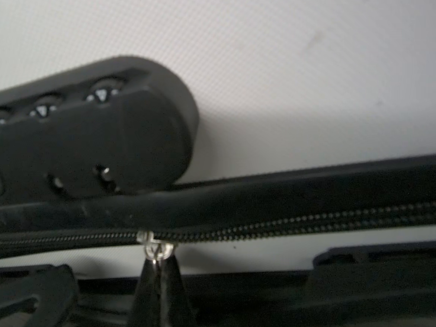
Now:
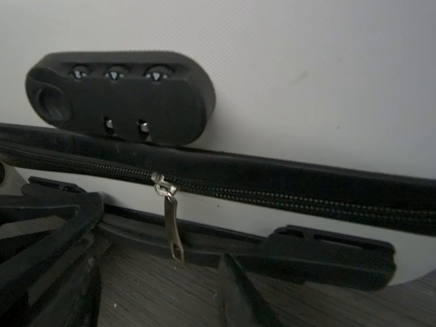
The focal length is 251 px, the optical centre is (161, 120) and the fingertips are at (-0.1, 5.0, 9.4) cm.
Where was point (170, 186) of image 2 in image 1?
[164, 245]
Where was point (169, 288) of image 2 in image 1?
out of view
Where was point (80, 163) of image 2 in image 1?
[46, 240]
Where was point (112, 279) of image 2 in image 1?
out of view
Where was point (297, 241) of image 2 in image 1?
[348, 271]
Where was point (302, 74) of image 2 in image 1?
[314, 36]
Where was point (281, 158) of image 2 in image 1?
[306, 167]
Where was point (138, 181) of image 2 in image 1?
[125, 243]
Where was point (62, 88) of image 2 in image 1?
out of view
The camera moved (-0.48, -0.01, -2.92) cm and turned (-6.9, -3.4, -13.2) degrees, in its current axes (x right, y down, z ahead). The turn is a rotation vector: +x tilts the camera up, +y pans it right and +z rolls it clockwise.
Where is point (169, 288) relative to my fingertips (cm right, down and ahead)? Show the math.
In image 1: out of view, so can't triangulate
Depth by eye ≈ 18.5 cm
Right of the camera ≈ 0.6 cm
Down from the camera ≈ 11.6 cm
Offset = (right, down, depth) - fingertips = (0.6, 11.6, 18.5) - (-0.1, 5.0, 9.4) = (0.7, 6.6, 9.1) cm
Between the fingers? no
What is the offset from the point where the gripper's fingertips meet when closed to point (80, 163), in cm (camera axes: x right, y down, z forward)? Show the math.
In image 1: (46, 240)
Lens distortion: small
With the camera's turn undone = (46, 240) rotated by (6.9, 3.4, 13.2) degrees = (49, 177)
Disparity in x = 49 - 80 = -31 px
Pixels from centre = 49 - 161 = -112 px
Depth = (focal length × move right - pixels from centre × move ahead) / disparity = (251 × (-0.48) - (-112) × (-2.92)) / (-31) = (-120.48 - 327.04) / (-31) = -447.52 / (-31) = 14.4 cm
Right of the camera ≈ -4.6 cm
Down from the camera ≈ 2.3 cm
Offset = (right, down, depth) - fingertips = (-4.6, 2.3, 14.4) - (-0.1, 5.0, 9.4) = (-4.5, -2.7, 5.0) cm
Between the fingers? no
